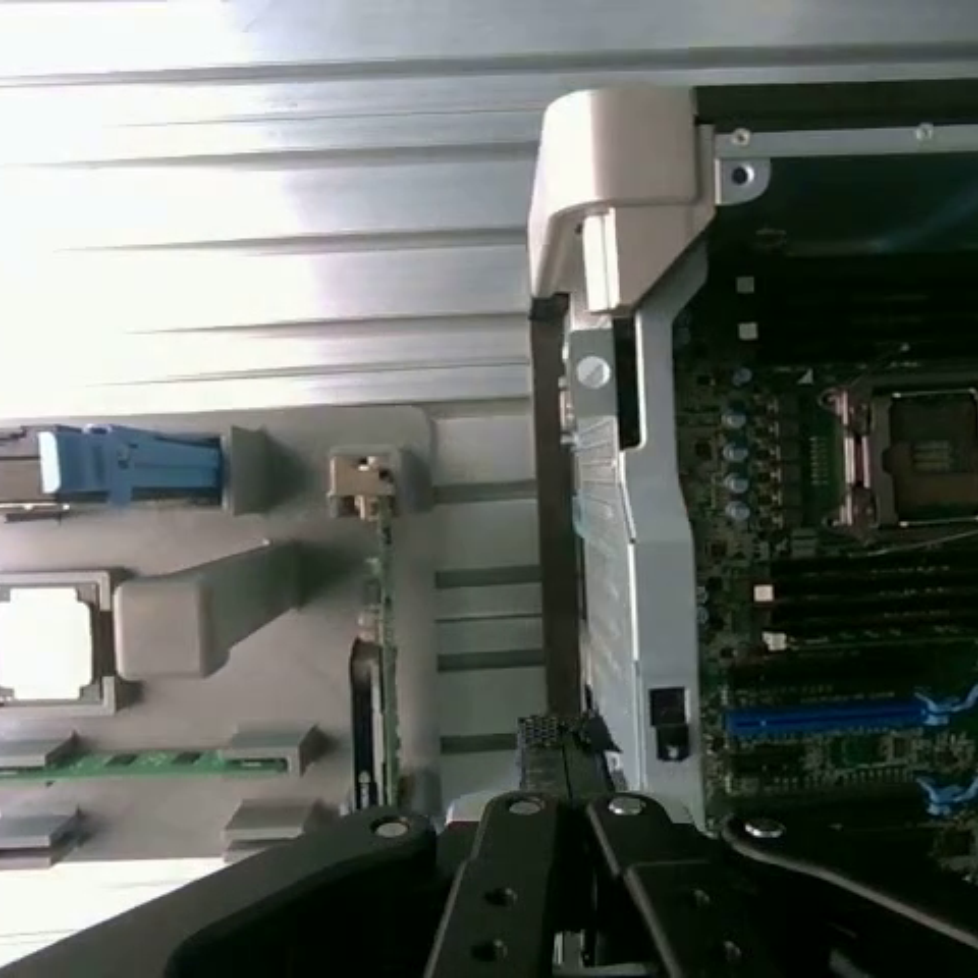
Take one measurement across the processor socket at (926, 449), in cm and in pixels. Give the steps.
True span ≈ 6.9 cm
Endpoints: (923, 374), (930, 527)
Span in pixels = √((930 − 923)² + (527 − 374)²) = 153 px
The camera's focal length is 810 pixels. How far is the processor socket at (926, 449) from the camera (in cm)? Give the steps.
Distance from the camera = focal length × true span / span in pixels = 810 × 6.9 / 153 = 36.5 cm
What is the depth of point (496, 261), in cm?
37.3
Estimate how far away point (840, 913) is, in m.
0.089
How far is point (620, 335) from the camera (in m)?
0.224
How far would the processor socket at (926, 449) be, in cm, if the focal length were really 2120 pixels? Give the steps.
Distance from the camera = focal length × true span / span in pixels = 2120 × 6.9 / 153 = 95.6 cm
